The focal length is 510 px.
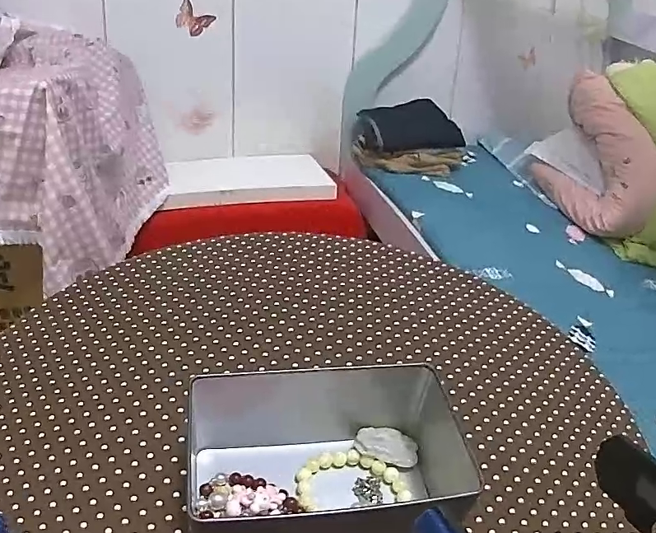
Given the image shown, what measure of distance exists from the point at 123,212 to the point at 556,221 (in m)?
1.276

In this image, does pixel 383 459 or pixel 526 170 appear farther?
pixel 526 170

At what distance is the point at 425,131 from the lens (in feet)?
5.323

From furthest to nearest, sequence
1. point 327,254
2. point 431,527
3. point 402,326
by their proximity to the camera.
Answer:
point 327,254, point 402,326, point 431,527

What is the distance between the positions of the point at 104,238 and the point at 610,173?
4.643ft

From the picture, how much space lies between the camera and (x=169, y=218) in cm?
140.9

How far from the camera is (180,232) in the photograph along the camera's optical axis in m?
1.428

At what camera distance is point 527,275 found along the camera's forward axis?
46.19 inches

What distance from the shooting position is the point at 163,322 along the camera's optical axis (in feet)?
1.385

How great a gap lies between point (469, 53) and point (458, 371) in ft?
5.556

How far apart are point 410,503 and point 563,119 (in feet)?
7.091

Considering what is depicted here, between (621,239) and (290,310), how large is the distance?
4.400ft

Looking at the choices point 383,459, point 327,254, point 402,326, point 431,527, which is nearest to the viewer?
point 431,527

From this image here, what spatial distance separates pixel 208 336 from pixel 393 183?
1227 mm

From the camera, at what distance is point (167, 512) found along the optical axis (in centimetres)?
26.7

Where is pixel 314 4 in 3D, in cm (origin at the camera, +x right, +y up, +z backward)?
(-0.2, 88.9, -157.0)

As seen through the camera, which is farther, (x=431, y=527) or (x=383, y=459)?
(x=383, y=459)

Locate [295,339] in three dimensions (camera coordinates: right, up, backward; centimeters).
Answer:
(-2.7, -6.1, -42.1)

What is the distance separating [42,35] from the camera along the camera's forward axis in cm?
123.6

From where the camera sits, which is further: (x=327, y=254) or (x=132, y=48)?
(x=132, y=48)

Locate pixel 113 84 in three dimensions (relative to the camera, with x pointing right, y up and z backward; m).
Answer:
(-0.535, 0.508, -1.216)

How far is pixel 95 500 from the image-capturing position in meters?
0.265

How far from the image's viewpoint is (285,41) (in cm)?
161.7
